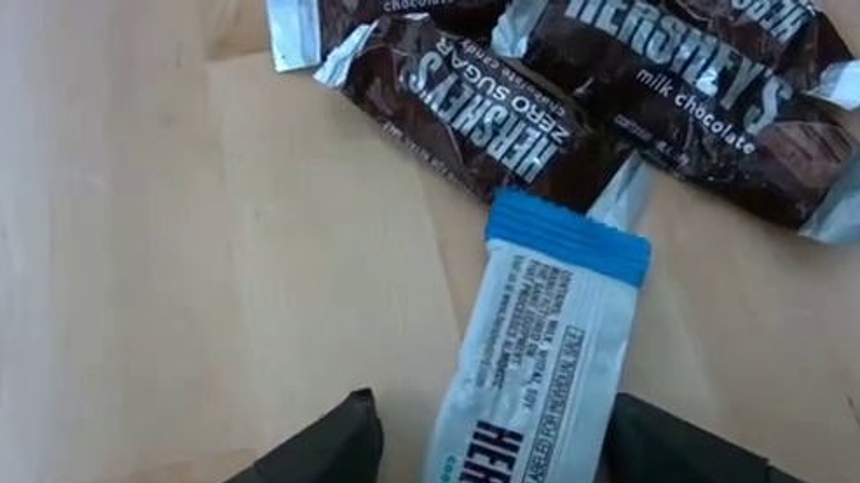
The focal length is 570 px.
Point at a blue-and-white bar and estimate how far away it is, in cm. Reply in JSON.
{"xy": [527, 419], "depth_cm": 10.1}
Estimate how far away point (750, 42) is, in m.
0.13
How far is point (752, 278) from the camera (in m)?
0.12
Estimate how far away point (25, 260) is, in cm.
11.7
